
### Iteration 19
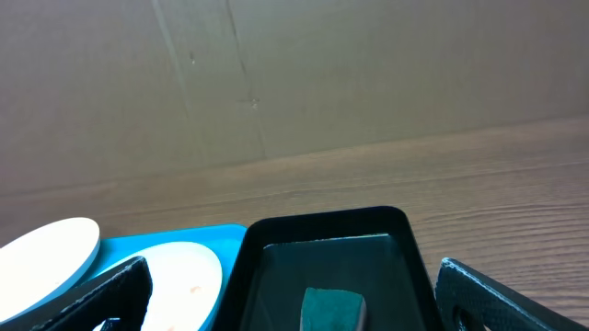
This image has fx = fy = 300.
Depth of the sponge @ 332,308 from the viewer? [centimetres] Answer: around 26cm
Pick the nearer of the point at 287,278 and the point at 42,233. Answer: the point at 287,278
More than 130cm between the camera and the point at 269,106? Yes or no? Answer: no
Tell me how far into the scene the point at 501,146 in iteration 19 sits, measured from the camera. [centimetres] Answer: around 49cm
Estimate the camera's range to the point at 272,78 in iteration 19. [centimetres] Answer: around 58cm

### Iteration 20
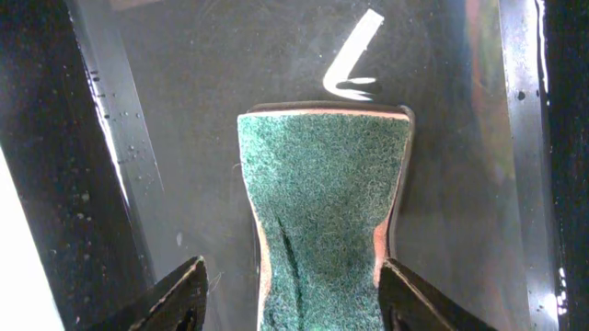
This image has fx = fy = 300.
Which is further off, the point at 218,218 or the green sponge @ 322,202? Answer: the point at 218,218
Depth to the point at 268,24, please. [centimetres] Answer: around 11cm
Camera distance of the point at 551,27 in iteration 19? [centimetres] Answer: around 49cm

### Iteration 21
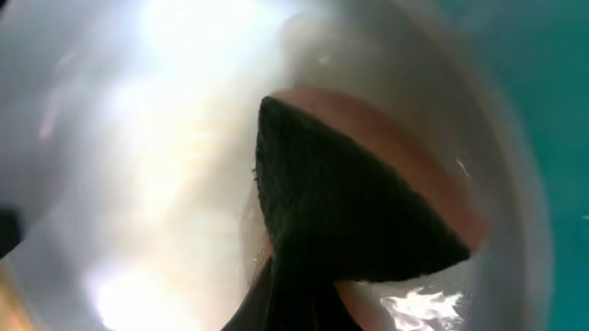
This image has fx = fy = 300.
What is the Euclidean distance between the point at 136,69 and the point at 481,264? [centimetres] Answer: around 13cm
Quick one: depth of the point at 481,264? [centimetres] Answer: around 9cm

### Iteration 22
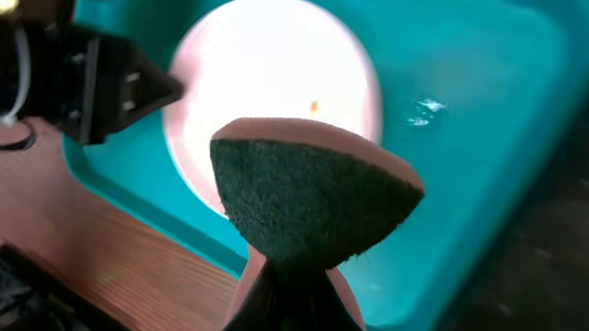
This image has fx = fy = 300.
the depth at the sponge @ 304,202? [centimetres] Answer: around 7cm
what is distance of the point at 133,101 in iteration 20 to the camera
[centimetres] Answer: around 13cm
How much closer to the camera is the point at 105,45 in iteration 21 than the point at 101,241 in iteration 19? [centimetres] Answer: 37cm
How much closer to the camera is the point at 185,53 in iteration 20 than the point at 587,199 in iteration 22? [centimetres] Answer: 8cm
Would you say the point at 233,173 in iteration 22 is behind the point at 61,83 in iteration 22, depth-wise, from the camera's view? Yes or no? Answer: no
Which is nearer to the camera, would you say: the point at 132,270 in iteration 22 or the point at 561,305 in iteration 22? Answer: the point at 561,305 in iteration 22
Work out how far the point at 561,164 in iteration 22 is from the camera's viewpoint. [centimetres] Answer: around 20cm
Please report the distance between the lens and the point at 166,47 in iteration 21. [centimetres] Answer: around 10cm
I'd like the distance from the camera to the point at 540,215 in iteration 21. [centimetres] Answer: around 8cm
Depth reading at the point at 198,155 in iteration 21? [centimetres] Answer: around 11cm
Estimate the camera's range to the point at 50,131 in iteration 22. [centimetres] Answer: around 36cm
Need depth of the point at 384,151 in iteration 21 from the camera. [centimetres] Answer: around 9cm
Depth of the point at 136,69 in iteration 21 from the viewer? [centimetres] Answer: around 11cm
